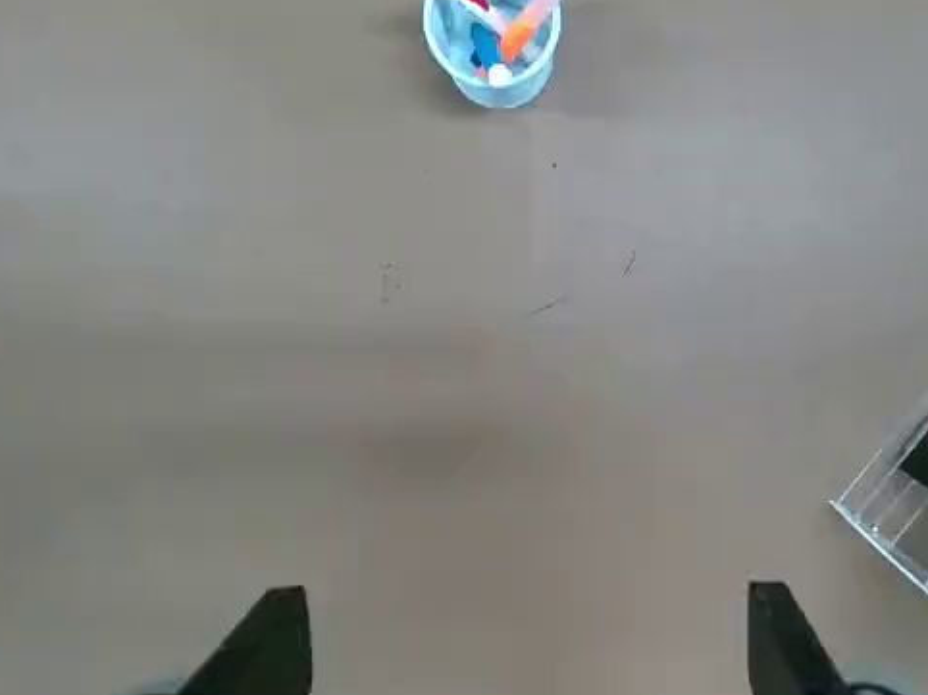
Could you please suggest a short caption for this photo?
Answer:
Gripper above a mostly bare surface
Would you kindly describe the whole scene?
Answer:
The camera looks down on a mostly empty grey-brown surface with a few small dark marks. A light blue container holding colourful items stands at the top edge, and part of a clear or silvery object with a dark patch shows at the right. Two dark gripper fingers reach in from the bottom.
left/right + up/down from the gripper axis to the pen cup at (489, 22)
[centimeters] Return JSON. Use signs: + is right and down.
Answer:
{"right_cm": -5.2, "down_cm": -22.0}
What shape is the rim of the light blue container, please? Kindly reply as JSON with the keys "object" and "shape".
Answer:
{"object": "light blue container rim", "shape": "round"}
